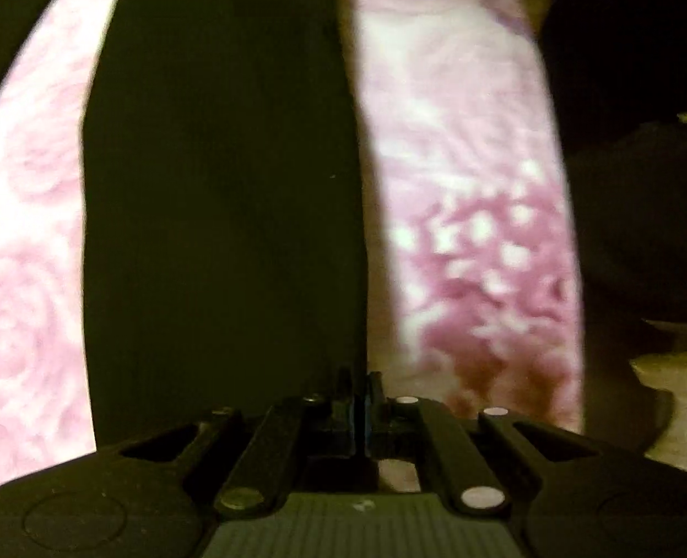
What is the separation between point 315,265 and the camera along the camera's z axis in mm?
218

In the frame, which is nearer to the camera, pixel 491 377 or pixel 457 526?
pixel 457 526

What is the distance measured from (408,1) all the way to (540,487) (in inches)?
12.40

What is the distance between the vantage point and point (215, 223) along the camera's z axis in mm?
218

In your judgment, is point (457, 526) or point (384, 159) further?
point (384, 159)

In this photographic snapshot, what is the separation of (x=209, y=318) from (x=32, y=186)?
0.20 metres

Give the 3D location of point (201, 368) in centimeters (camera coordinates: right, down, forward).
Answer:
(-7.6, 4.7, 20.7)

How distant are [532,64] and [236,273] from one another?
9.76 inches

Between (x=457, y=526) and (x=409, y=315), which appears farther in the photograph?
(x=409, y=315)

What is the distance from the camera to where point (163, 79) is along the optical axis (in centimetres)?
22.8

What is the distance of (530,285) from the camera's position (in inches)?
8.86

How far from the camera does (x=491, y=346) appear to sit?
0.22 meters

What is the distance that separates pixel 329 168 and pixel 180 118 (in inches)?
3.92

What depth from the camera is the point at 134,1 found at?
9.28 inches

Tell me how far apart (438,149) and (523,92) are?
8.2 cm

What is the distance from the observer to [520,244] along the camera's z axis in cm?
22.8

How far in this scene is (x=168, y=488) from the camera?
6.2 cm

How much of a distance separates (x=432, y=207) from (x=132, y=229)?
0.18 metres

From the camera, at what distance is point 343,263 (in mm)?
220

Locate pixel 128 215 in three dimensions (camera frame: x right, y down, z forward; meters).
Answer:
(-0.129, -0.038, 0.220)

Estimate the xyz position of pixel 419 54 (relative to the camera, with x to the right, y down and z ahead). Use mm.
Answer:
(49, -154, 248)
